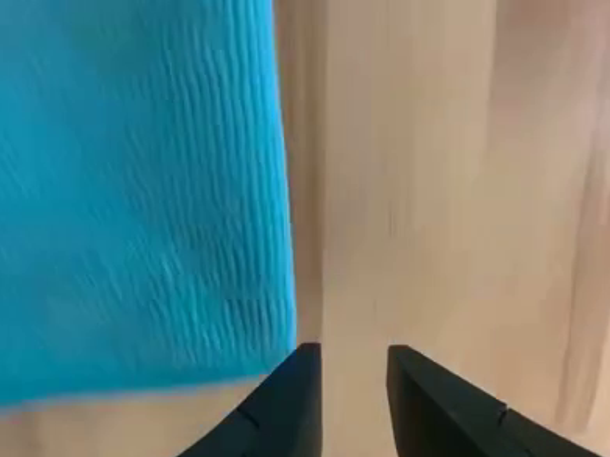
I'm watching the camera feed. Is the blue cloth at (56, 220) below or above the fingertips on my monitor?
above
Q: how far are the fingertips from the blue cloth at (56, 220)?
74 millimetres
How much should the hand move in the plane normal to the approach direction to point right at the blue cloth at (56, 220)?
68 millimetres to the left, 29 millimetres up
